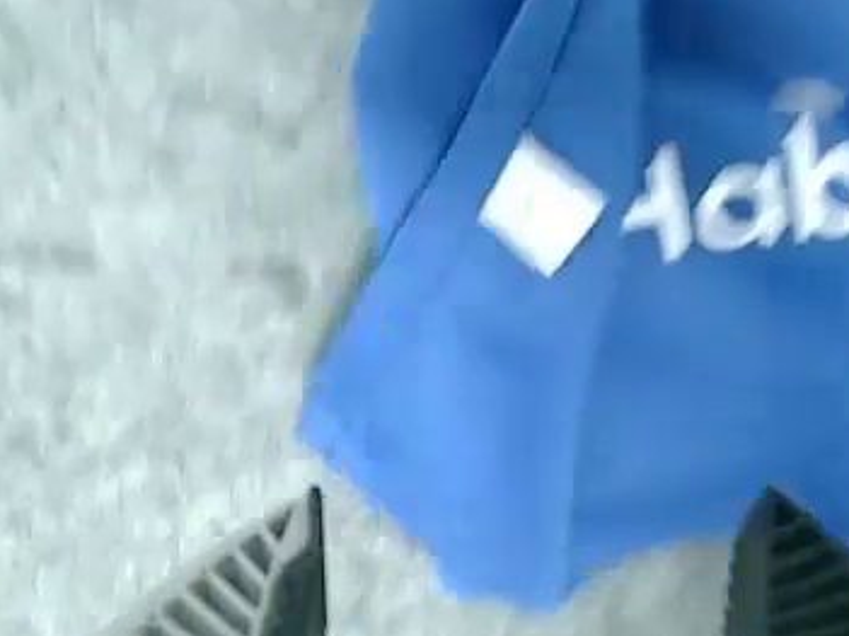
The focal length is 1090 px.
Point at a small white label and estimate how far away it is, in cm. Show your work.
Location: (545, 209)
Endpoints: (498, 174), (581, 241)
Apparent size = sqrt((581 - 498)**2 + (241 - 174)**2) = 107 px
Real size ~ 2.2 cm
Distance = focal length * real size / apparent size = 1090 * 2.2 / 107 = 22.4 cm
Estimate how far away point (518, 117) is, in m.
0.219
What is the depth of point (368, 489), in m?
0.244
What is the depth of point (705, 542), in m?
0.244
